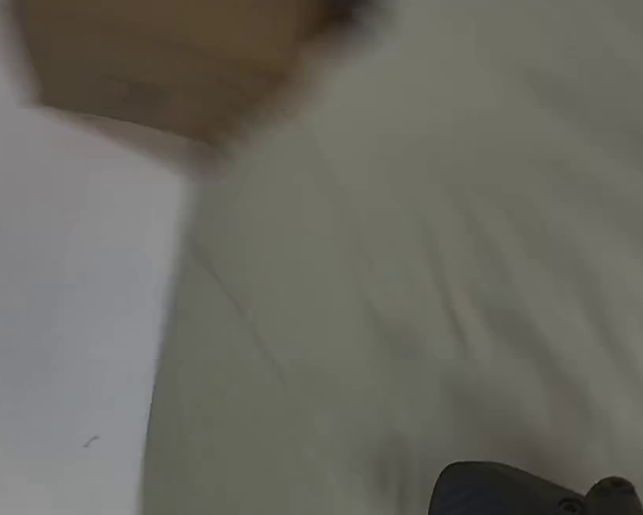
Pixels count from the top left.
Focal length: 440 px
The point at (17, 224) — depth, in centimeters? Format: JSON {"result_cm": 80.9}
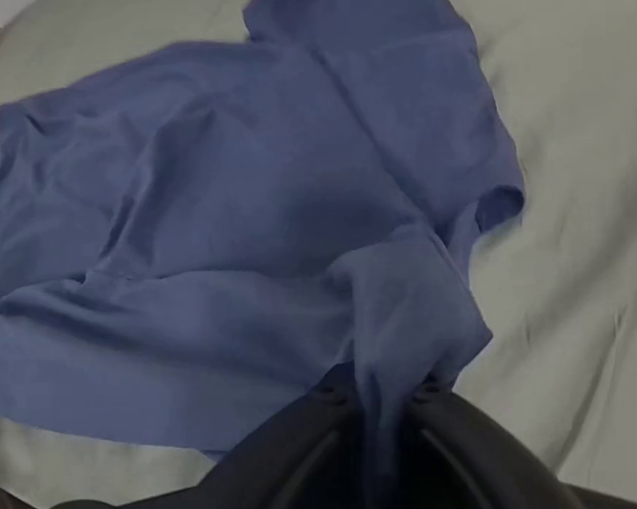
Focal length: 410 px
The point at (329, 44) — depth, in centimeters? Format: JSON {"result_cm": 28.1}
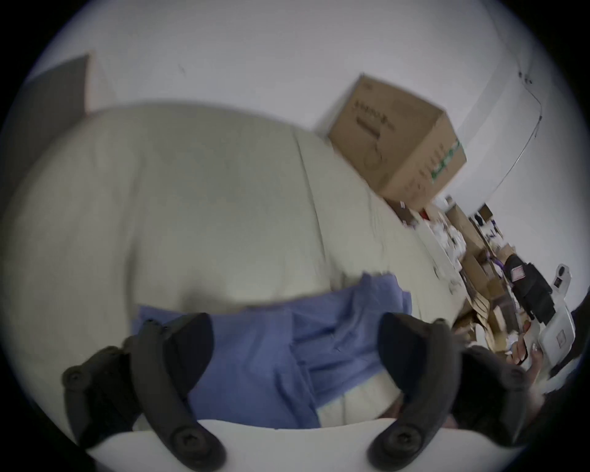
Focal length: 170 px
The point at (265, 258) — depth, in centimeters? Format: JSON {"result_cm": 25.3}
